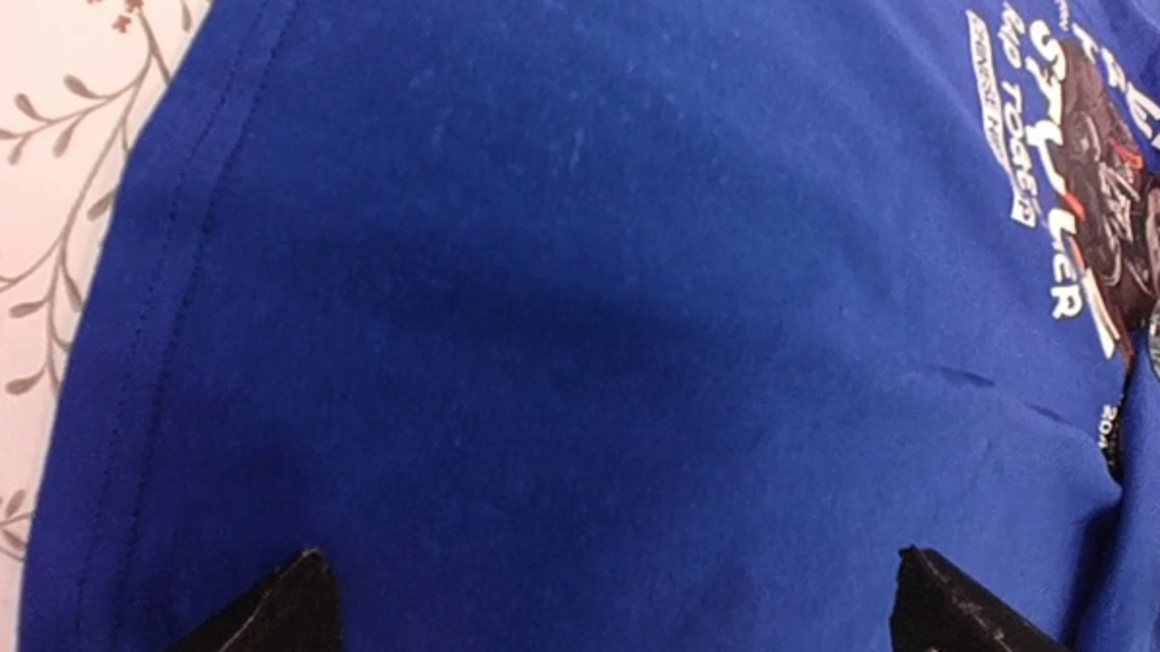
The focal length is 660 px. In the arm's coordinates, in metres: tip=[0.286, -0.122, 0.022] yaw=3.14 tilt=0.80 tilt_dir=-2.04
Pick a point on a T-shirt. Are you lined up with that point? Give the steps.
T-shirt: pixel (660, 216)
Going straight down, the gripper lands at: (572, 572)
Gap right in the image ≈ 0.020 m
Gap up in the image ≈ 0.069 m
Image right, in the arm's axes = (cos(yaw), sin(yaw)) = (cos(3.14), sin(3.14)) = (-1.000, 0.002)
Image up, in the arm's axes = (-sin(yaw), cos(yaw)) = (-0.002, -1.000)
Move = gap right × image right + gap up × image up = 0.020 × (-1.000, 0.002) + 0.069 × (-0.002, -1.000) = (-0.020, -0.069) m
Goal = tip + move = (0.286, -0.122) + (-0.020, -0.069) = (0.266, -0.191) m
Length of the move = √((-0.020)² + (-0.069)²) = 0.072 m
Lined up (within 0.02 m)? 0.072 ≥ 0.02, so no
